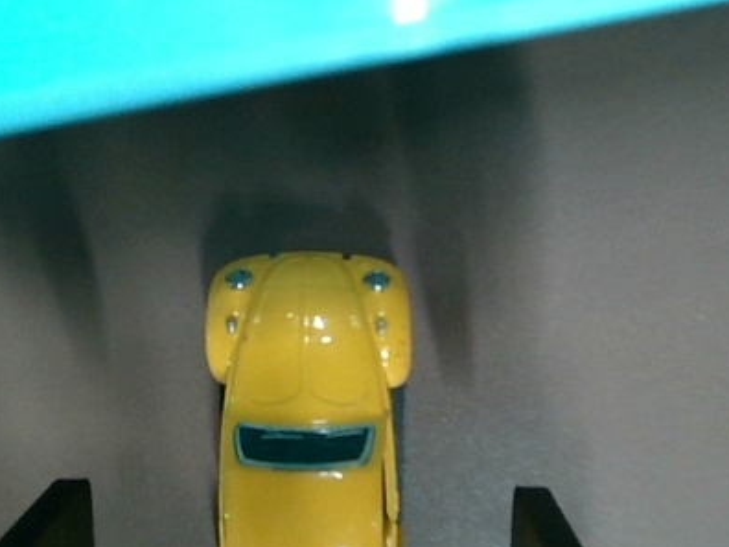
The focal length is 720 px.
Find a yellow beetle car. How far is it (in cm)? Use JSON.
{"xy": [308, 326], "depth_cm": 15.6}
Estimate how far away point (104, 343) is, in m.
0.181
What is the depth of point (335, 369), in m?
0.155
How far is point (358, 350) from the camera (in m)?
0.157
